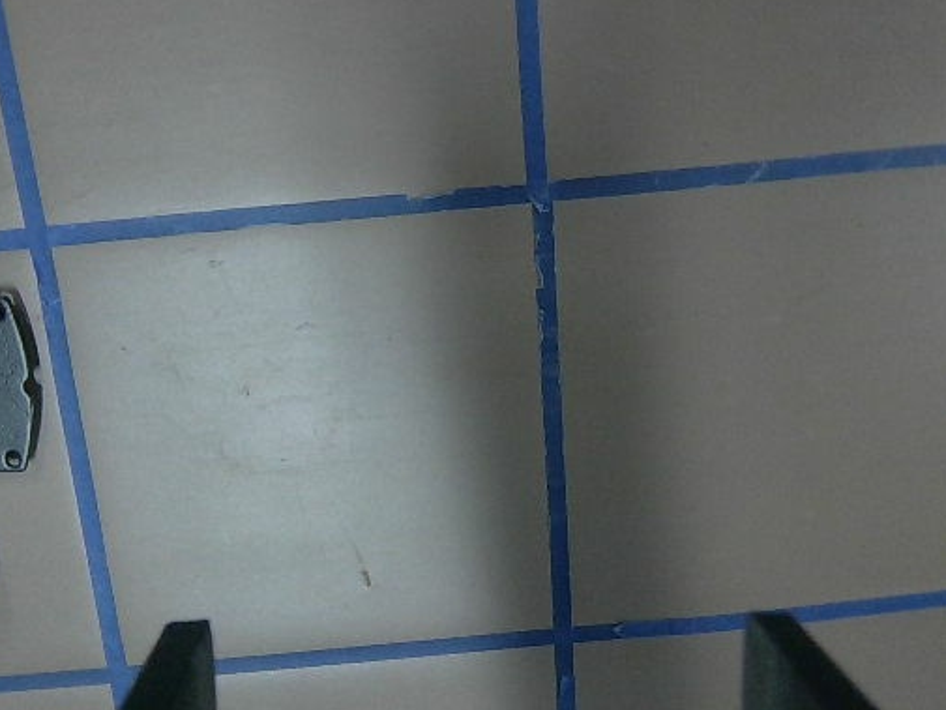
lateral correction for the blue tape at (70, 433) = 18.4 cm left
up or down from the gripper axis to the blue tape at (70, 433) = down
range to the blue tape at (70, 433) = 43.8 cm
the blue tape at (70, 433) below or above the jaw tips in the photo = above
